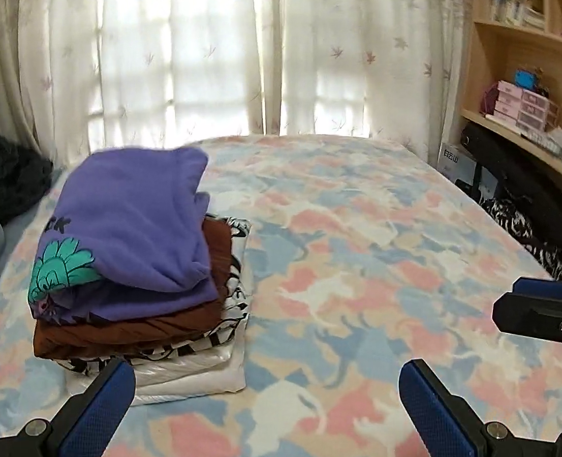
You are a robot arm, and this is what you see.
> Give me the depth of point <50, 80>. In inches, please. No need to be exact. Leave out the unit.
33
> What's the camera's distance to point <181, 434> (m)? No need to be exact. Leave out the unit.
0.35
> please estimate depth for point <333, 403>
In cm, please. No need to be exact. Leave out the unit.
41
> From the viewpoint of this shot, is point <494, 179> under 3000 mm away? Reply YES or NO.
YES
